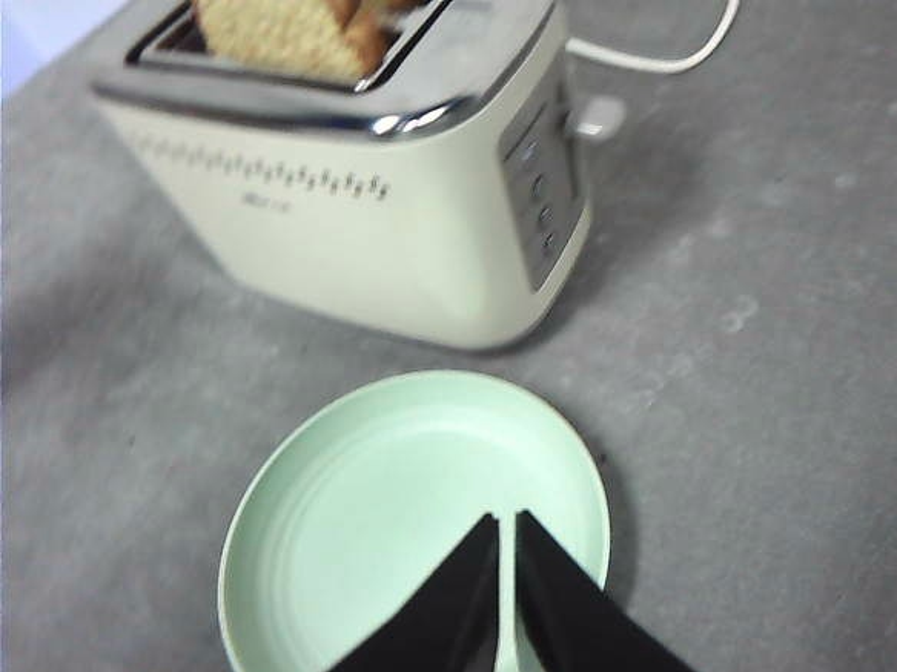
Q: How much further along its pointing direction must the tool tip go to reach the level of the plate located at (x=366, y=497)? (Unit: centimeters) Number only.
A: 23.3
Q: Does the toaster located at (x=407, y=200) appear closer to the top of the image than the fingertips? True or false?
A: True
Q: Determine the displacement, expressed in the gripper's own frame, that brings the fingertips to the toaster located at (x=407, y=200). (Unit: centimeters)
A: left: 4.5, then up: 2.8, then forward: 22.4
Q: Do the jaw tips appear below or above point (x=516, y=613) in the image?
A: Above
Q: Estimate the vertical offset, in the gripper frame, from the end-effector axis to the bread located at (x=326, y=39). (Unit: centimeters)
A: up: 9.7
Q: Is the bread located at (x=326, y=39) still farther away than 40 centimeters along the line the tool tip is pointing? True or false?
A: False
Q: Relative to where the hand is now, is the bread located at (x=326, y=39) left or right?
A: left
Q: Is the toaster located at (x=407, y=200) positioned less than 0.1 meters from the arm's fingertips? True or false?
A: False
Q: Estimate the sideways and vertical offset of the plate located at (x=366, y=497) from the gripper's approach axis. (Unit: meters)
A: left: 0.078, then down: 0.139
